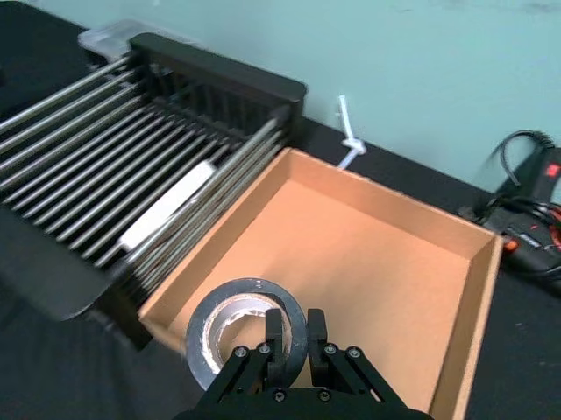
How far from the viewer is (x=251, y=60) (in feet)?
1.45

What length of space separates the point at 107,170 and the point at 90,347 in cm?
18.0

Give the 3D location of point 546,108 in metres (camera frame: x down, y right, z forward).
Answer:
(-0.091, 0.224, 0.291)

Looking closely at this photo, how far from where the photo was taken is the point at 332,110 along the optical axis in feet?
1.37

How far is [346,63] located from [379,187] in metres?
0.15

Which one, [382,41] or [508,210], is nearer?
[508,210]

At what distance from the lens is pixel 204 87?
360 millimetres

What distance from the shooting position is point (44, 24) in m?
0.61

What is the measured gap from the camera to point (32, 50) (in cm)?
54.2

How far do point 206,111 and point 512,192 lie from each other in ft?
1.08

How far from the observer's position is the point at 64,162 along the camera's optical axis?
0.36 m

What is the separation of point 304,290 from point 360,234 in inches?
3.07

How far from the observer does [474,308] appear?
0.24 metres

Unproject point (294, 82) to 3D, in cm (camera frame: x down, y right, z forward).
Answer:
(-12.4, 1.1, 32.1)

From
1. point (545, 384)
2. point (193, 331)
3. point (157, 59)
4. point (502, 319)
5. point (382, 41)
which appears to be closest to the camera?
point (193, 331)

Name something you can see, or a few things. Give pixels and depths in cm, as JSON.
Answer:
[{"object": "roll", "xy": [236, 337], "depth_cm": 25.6}]

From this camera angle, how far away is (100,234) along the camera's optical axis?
310mm

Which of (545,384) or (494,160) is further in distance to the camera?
(494,160)
